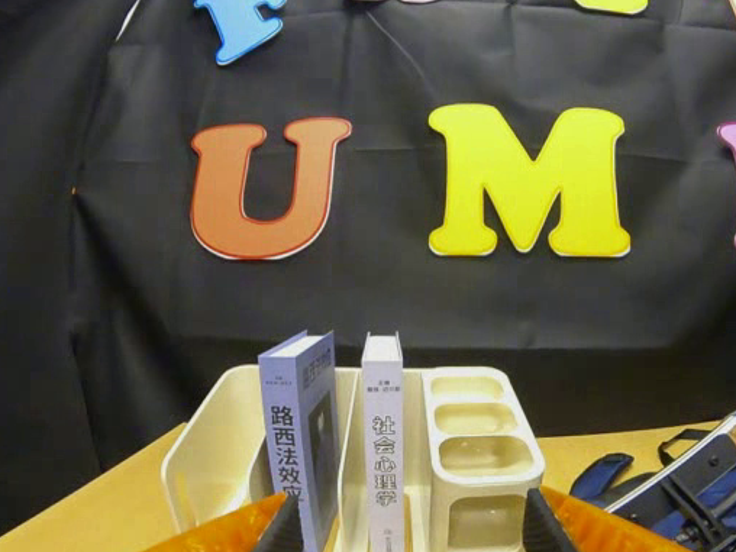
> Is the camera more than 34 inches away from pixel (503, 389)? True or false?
false
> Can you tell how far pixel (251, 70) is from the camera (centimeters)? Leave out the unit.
81.8
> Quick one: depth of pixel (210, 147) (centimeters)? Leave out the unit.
81.5
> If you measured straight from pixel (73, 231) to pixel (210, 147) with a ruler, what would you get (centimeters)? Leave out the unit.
34.9
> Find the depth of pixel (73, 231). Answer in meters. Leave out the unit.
0.801
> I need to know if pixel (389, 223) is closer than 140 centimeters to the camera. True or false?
true
